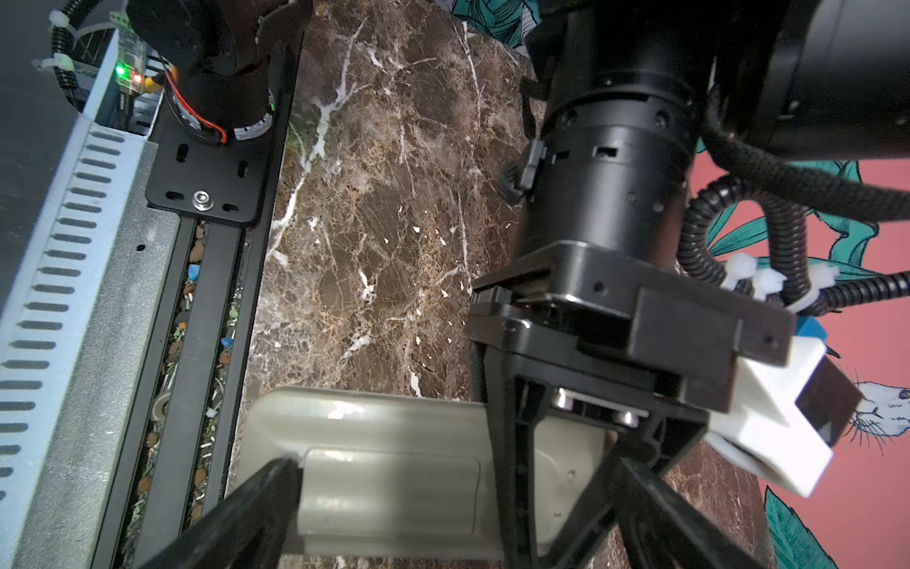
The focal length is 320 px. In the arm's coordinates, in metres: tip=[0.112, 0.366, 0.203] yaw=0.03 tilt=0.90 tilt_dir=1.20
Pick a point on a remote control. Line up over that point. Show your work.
Remote control: at (368, 428)
Going straight down, the gripper lands at: (433, 472)
Gap right in the image ~ -0.021 m
Gap up in the image ~ 0.013 m
Image right, in the arm's axes = (cos(yaw), sin(yaw)) = (cos(0.03), sin(0.03)) = (1.000, 0.030)
Image up, in the arm's axes = (-sin(yaw), cos(yaw)) = (-0.030, 1.000)
Move = gap right * image right + gap up * image up = -0.021 * (1.000, 0.030) + 0.013 * (-0.030, 1.000) = (-0.021, 0.012) m
Goal = tip + move = (0.112, 0.366) + (-0.021, 0.012) = (0.091, 0.378) m
Distance to move = sqrt((-0.021)**2 + 0.012**2) = 0.024 m
Lined up already (within 0.02 m)? 0.024 >= 0.02, so no
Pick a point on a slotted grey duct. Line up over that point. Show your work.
Slotted grey duct: at (74, 295)
Going straight down, the gripper lands at: (433, 472)
Gap right in the image ~ -0.177 m
Gap up in the image ~ 0.085 m
Image right, in the arm's axes = (cos(yaw), sin(yaw)) = (cos(0.03), sin(0.03)) = (1.000, 0.030)
Image up, in the arm's axes = (-sin(yaw), cos(yaw)) = (-0.030, 1.000)
Move = gap right * image right + gap up * image up = -0.177 * (1.000, 0.030) + 0.085 * (-0.030, 1.000) = (-0.180, 0.080) m
Goal = tip + move = (0.112, 0.366) + (-0.180, 0.080) = (-0.068, 0.446) m
Distance to move = sqrt((-0.180)**2 + 0.080**2) = 0.197 m
Lined up already (within 0.02 m)? 0.197 >= 0.02, so no
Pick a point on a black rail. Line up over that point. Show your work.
Black rail: at (197, 345)
Going straight down, the gripper lands at: (433, 472)
Gap right in the image ~ -0.107 m
Gap up in the image ~ 0.061 m
Image right, in the arm's axes = (cos(yaw), sin(yaw)) = (cos(0.03), sin(0.03)) = (1.000, 0.030)
Image up, in the arm's axes = (-sin(yaw), cos(yaw)) = (-0.030, 1.000)
Move = gap right * image right + gap up * image up = -0.107 * (1.000, 0.030) + 0.061 * (-0.030, 1.000) = (-0.109, 0.058) m
Goal = tip + move = (0.112, 0.366) + (-0.109, 0.058) = (0.003, 0.424) m
Distance to move = sqrt((-0.109)**2 + 0.058**2) = 0.123 m
Lined up already (within 0.02 m)? 0.123 >= 0.02, so no
